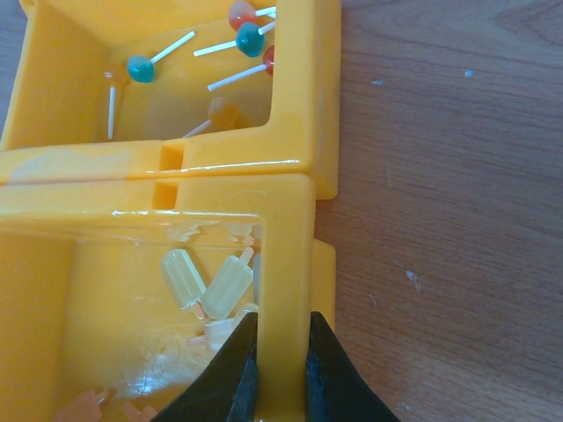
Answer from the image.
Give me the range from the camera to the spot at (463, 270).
125 mm.
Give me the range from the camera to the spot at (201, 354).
155 mm.
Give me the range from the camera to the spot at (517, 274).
119 mm.
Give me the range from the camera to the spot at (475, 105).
134 mm.
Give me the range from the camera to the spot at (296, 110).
83 mm.
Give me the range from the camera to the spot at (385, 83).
148 mm.
